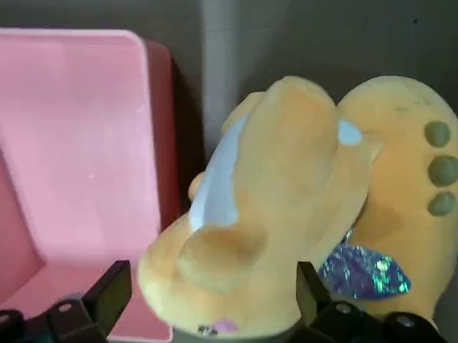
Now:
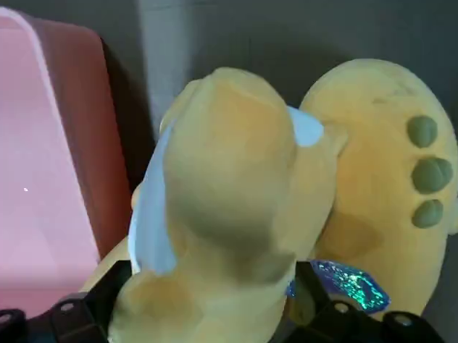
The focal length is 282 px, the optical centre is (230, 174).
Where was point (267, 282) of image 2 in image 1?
[310, 241]
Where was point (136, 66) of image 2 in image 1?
[195, 78]
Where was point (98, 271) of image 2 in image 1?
[162, 241]
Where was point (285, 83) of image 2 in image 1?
hidden
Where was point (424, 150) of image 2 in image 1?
[439, 149]
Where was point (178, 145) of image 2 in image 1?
[256, 130]
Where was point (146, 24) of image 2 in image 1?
[206, 44]
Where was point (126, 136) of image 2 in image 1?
[180, 136]
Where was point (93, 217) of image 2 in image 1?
[160, 196]
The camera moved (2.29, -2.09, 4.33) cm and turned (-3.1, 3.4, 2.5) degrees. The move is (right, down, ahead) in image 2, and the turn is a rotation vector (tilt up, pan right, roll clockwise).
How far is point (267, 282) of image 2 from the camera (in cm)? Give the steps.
Same point in image 1: (310, 241)
Lens distortion: small
With the camera's turn undone = (310, 241) rotated by (3.1, -3.4, -2.5) degrees = (294, 221)
Disparity in y = 221 − 282 = -61 px
Pixels from centre = 221 − 174 = 47 px
Depth = (focal length × move down − pixels from centre × move ahead) ÷ disparity = (282 × (-2.09) − 47 × 4.33) ÷ (-61) = (-589.38 − 203.51) ÷ (-61) = -792.89 ÷ (-61) = 13.0 cm
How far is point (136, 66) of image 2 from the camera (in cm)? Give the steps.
Same point in image 1: (195, 78)
Lens distortion: small
With the camera's turn undone = (195, 78) rotated by (3.1, -3.4, -2.5) degrees = (172, 62)
Disparity in x = 172 − 136 = 36 px
Pixels from centre = 172 − 230 = -58 px
Depth = (focal length × move right − pixels from centre × move ahead) ÷ disparity = (282 × 2.29 − (-58) × 4.33) ÷ 36 = (645.78 − (-251.14)) ÷ 36 = 896.92 ÷ 36 = 24.9 cm
